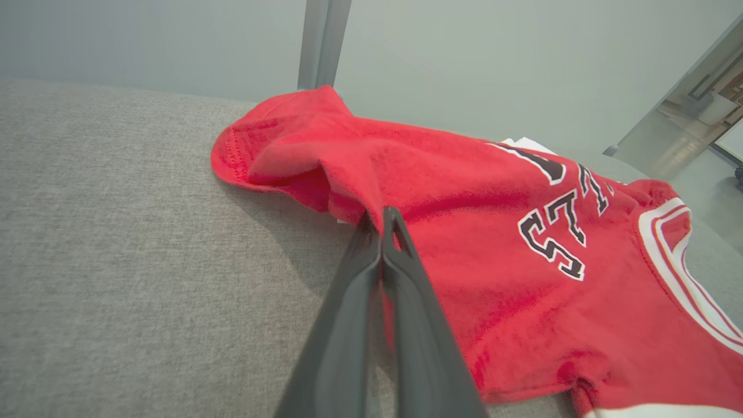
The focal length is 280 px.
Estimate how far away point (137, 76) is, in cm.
44.3
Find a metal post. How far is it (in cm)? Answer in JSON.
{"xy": [322, 40], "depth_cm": 48.7}
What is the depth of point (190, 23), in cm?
41.3
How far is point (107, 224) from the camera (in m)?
0.123
